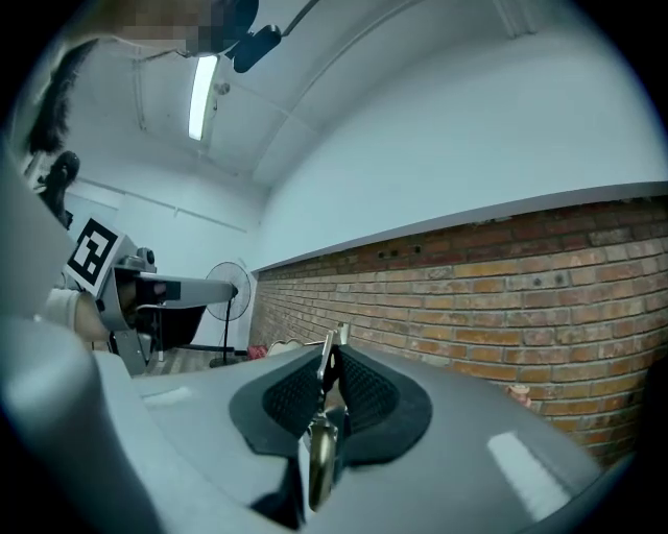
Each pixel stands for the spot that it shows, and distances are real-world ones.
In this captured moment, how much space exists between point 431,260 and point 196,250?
10.375 feet

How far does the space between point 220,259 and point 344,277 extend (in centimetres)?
250.8

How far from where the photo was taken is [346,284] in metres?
0.99

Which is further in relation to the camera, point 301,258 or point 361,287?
point 301,258

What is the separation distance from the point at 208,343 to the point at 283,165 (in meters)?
3.31

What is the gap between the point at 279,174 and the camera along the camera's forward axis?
2652 mm

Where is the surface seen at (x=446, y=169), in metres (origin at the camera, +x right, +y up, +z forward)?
(0.457, 0.402, 0.507)

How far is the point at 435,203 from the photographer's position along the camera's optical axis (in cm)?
52.5

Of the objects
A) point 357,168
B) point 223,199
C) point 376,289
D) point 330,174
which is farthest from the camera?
point 223,199

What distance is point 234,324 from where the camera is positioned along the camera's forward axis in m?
2.43

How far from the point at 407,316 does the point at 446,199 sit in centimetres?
50.7

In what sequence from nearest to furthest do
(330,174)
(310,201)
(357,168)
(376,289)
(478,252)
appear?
(478,252) < (376,289) < (357,168) < (330,174) < (310,201)

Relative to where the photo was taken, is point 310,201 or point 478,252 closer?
point 478,252

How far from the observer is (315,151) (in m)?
1.64

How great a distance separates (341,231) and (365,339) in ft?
2.03

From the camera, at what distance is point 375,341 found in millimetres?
736

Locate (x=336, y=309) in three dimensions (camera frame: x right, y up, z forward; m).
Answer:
(0.014, -0.269, 1.002)

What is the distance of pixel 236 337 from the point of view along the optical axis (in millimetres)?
2426

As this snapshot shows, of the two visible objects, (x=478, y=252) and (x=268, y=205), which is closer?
(x=478, y=252)

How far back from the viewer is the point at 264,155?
2201 millimetres

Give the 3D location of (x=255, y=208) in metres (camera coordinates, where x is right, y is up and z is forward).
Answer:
(-1.599, 1.208, 2.898)

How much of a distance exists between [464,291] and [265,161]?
3.15 meters

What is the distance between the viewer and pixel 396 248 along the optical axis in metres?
0.78
